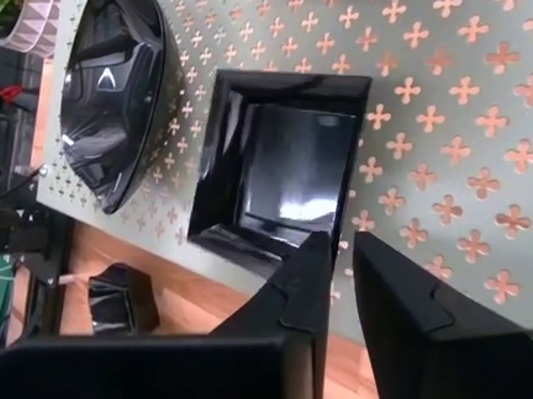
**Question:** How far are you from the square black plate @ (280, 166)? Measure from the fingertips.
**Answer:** Distance is 4 cm.

